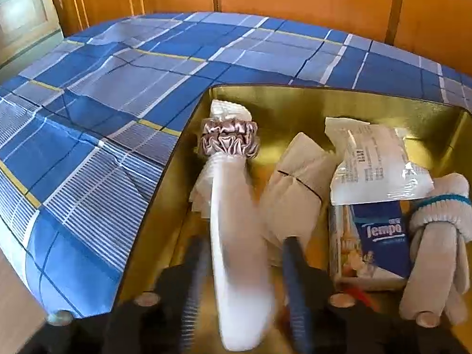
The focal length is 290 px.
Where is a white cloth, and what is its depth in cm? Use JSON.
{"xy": [296, 192], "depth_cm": 20.0}
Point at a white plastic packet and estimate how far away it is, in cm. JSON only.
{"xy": [375, 171], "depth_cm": 18.7}
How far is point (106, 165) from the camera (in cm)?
26.6
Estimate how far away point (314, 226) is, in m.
0.191
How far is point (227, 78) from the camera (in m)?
0.375
